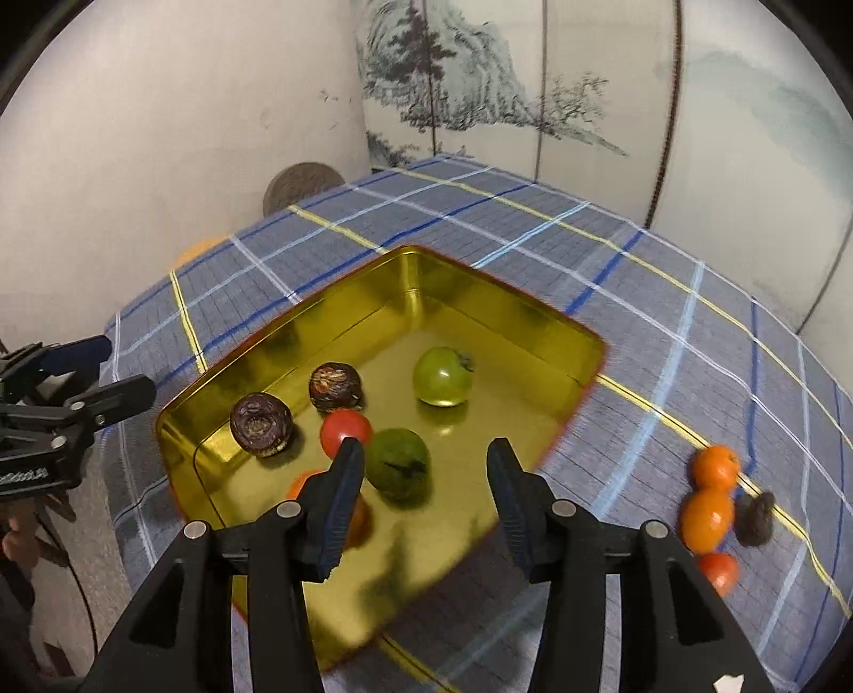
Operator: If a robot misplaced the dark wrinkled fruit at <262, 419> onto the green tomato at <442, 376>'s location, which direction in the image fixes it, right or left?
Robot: Left.
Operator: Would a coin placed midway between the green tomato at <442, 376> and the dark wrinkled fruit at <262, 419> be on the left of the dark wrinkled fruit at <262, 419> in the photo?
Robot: No.
